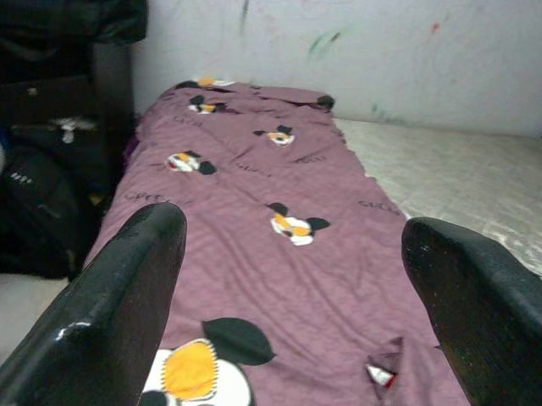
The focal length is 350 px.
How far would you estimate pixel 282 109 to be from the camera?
1244mm

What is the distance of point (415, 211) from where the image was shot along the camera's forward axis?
34.15 inches

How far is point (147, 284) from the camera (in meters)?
0.07

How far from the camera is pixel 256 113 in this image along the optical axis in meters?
1.20

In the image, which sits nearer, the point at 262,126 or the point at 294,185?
the point at 294,185

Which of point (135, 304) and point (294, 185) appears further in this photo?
point (294, 185)

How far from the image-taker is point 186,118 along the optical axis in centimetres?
107.5

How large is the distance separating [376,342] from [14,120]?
1.06m

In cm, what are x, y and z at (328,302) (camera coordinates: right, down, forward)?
(8.9, 15.7, 54.2)

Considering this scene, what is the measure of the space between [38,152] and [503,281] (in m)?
1.21

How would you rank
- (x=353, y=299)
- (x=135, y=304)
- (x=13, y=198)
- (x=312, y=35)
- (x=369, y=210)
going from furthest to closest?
(x=312, y=35), (x=13, y=198), (x=369, y=210), (x=353, y=299), (x=135, y=304)

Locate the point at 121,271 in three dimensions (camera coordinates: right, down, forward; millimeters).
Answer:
(-28, 13, 65)

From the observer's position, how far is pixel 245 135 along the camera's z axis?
104.3 cm

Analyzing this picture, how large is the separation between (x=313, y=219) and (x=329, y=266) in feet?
0.47

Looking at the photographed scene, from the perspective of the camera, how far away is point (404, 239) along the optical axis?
102 millimetres

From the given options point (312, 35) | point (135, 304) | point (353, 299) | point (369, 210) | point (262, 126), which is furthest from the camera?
point (312, 35)

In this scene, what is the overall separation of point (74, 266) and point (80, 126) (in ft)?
1.34

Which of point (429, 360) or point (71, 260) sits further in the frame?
point (71, 260)

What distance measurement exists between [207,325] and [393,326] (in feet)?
0.90

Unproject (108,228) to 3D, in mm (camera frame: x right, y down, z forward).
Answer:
(-302, 49, 644)

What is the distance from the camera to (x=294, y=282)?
569mm

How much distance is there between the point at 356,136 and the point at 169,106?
67.3 centimetres

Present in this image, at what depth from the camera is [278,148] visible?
1004 millimetres
